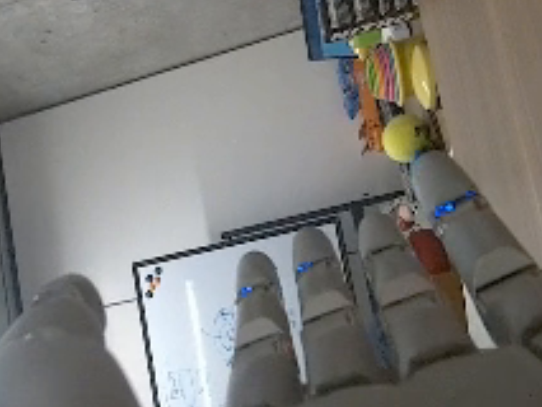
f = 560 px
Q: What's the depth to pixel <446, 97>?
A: ~0.5 m
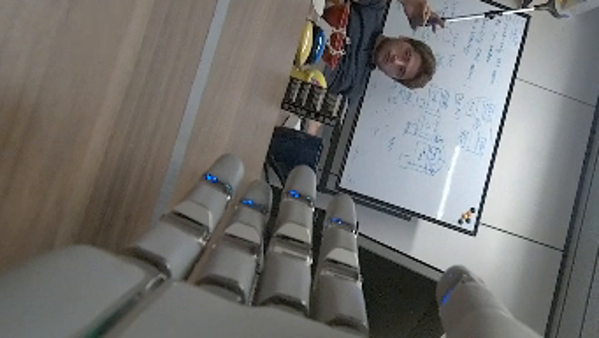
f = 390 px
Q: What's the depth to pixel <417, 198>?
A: ~2.0 m
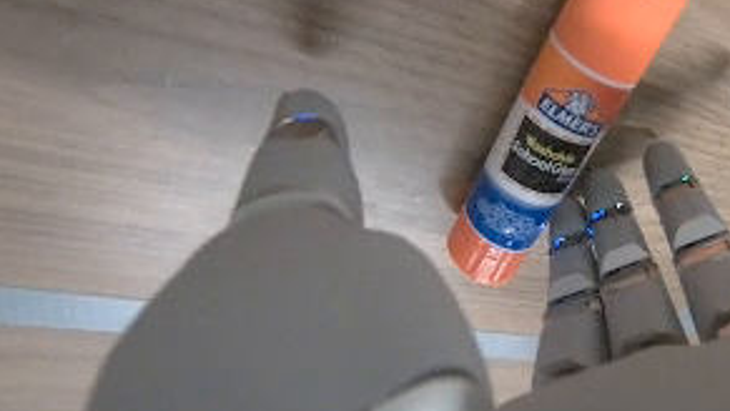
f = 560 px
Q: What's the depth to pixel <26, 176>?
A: ~0.2 m
